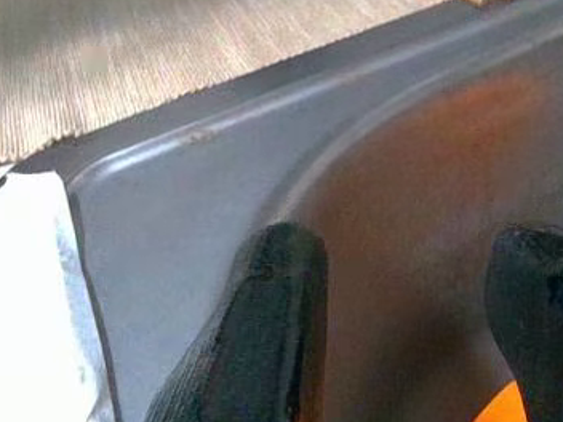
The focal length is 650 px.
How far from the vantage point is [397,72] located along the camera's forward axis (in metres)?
0.21

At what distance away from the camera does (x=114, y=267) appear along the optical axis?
16.6cm

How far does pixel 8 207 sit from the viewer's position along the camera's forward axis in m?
0.19

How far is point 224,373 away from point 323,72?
0.16m

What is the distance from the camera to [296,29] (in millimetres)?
237

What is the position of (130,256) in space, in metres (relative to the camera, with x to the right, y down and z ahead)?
(-0.038, 0.011, 0.168)

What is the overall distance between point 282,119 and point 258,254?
0.392 feet

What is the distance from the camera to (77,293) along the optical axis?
159mm

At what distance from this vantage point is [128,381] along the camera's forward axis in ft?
0.45

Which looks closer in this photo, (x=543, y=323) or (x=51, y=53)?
(x=543, y=323)

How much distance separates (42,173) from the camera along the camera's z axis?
0.20 m

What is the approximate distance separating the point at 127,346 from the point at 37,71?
0.15m

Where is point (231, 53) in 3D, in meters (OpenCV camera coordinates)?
(-0.018, -0.058, 0.234)

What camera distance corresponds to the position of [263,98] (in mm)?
207

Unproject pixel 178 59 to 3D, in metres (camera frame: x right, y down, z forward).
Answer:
(-0.037, -0.056, 0.240)

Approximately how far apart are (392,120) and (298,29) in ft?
0.20

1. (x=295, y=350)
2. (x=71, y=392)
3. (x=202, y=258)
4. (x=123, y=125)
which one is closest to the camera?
(x=295, y=350)

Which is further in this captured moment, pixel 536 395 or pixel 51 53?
pixel 51 53

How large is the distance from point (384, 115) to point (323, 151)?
2.6 cm

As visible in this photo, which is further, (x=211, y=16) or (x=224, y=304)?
(x=211, y=16)

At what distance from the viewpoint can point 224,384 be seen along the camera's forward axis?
0.07 metres

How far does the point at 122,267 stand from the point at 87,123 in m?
0.07

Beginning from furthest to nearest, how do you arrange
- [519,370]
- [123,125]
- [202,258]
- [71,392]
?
[123,125] → [202,258] → [71,392] → [519,370]
